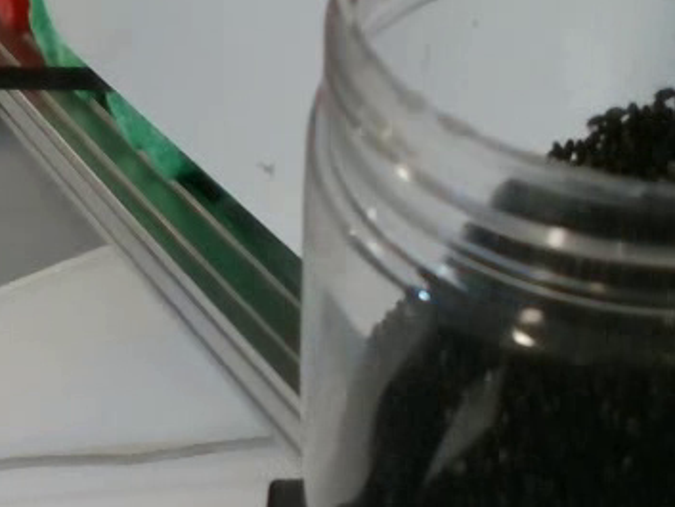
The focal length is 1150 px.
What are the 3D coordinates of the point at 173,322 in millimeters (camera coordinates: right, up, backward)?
(-121, -51, -847)

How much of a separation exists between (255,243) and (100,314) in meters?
0.143

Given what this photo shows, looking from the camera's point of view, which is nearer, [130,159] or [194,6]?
[194,6]

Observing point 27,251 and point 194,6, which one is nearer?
point 194,6

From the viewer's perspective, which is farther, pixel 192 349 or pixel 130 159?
pixel 130 159

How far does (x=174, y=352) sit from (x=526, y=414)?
2.369ft

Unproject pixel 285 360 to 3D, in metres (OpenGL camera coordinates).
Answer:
(-0.031, -0.065, -0.703)

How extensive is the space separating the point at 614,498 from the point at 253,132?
46.4cm

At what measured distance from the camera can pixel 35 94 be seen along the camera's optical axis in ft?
3.252

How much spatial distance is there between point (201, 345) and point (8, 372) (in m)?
0.141

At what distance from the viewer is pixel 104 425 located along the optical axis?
77.0 centimetres

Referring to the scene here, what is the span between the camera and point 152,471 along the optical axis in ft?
2.423

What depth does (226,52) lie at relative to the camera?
56.9 cm

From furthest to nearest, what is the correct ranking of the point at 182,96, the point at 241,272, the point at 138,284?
the point at 138,284 → the point at 241,272 → the point at 182,96

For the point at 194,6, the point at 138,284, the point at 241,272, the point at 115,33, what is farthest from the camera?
the point at 138,284

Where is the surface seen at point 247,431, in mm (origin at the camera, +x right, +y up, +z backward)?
(-59, -118, -758)

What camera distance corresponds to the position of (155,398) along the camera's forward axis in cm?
79.0

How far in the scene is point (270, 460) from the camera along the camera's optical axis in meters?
0.742

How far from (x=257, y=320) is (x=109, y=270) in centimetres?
21.5

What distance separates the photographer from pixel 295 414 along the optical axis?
2.270 ft

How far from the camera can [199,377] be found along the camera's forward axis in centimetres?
80.1

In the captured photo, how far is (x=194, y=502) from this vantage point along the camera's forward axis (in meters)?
0.718

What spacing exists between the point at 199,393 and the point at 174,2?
0.295 meters
